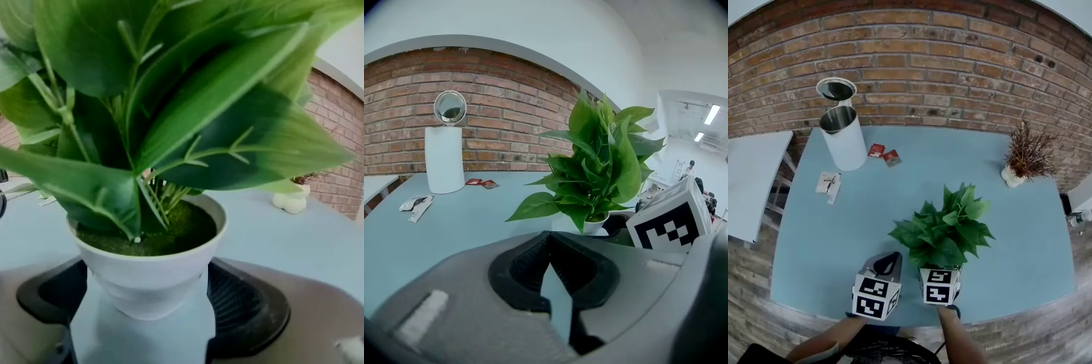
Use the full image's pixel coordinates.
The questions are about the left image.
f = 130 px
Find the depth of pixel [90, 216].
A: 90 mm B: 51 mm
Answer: B
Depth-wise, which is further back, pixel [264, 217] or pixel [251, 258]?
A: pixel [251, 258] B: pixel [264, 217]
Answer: B
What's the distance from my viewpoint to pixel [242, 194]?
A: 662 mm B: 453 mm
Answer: B
